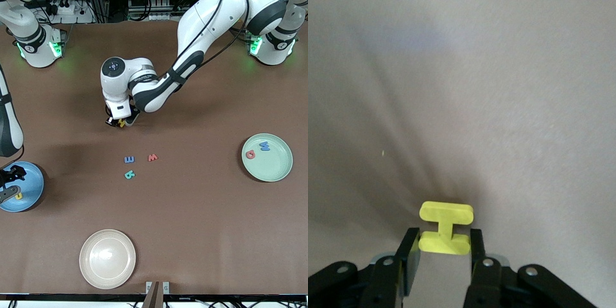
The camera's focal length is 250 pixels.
depth from camera for the spot at (533,43)
Round it. about 14 cm
What's the distance to the spot at (609,192) from the camera position? Round it. about 16 cm
Tell me the distance from the viewpoint to the small yellow H-shaped toy letter at (445,227). Round it. about 14 cm
